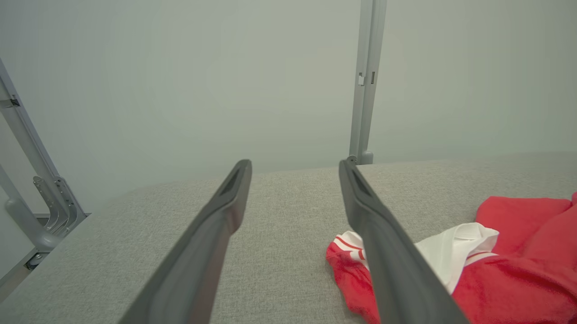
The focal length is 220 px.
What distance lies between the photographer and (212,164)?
71.0cm

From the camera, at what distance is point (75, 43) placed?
533 mm

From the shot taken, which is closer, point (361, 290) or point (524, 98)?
point (361, 290)

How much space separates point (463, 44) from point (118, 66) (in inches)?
37.43

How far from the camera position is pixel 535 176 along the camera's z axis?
0.362m

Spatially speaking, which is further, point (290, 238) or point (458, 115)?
point (458, 115)

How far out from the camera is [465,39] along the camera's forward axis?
23.71 inches

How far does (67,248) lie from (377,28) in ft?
2.534

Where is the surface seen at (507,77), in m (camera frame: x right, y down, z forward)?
(0.683, -0.241, 0.655)

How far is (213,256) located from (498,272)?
8.94 inches

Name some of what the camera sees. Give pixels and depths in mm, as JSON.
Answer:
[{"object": "garment", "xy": [509, 266], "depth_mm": 167}]

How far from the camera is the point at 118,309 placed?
7.93 inches

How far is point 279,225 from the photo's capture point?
0.284m

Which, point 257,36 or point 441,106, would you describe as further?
point 441,106

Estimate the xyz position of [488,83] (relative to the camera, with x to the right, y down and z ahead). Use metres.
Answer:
(0.624, -0.222, 0.661)

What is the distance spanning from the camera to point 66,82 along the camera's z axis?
571 millimetres

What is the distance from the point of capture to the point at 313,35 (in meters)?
0.567

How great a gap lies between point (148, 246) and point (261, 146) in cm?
45.5
